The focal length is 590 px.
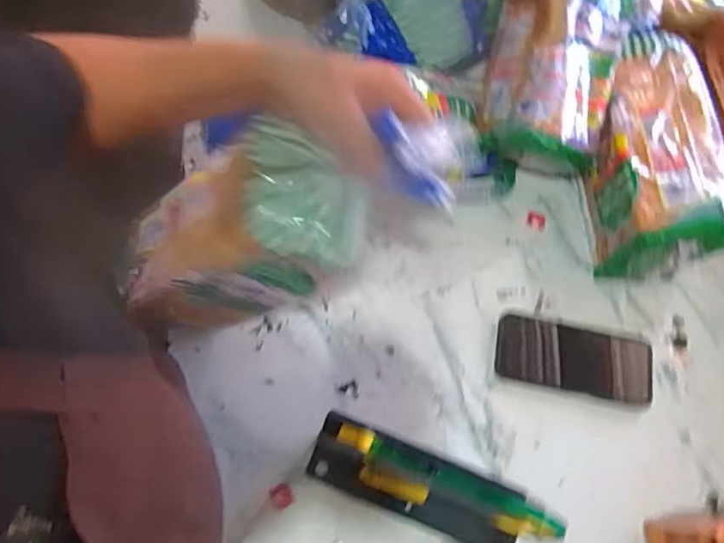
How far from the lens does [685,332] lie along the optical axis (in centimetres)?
69.8

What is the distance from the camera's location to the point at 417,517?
59.3 cm

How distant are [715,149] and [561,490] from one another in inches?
15.87

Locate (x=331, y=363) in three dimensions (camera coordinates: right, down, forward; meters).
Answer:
(-0.033, 0.100, 0.641)

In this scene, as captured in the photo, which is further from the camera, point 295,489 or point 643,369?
point 643,369

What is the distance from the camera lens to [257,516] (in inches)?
22.71

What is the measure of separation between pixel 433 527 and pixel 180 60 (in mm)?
486

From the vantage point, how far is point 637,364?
0.668 meters

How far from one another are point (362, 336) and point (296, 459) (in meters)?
0.148

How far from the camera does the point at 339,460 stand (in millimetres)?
604

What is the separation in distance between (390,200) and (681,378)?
0.377 metres

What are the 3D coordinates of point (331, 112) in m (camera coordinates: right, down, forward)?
(-0.022, -0.110, 0.405)

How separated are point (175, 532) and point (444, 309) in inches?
16.56

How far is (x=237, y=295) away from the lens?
0.518 meters

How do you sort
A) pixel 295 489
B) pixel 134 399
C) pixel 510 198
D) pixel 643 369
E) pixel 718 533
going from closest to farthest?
pixel 134 399, pixel 718 533, pixel 295 489, pixel 643 369, pixel 510 198

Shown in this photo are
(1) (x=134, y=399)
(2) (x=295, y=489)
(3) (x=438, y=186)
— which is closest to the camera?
(1) (x=134, y=399)

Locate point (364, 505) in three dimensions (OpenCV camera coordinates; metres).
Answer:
(0.002, 0.235, 0.594)

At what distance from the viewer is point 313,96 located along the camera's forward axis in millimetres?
403

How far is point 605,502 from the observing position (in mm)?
621

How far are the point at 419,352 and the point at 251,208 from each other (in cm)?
30.8

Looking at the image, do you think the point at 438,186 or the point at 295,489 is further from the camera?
the point at 295,489

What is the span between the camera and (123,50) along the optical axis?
39.7 centimetres

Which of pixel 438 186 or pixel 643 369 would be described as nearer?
pixel 438 186
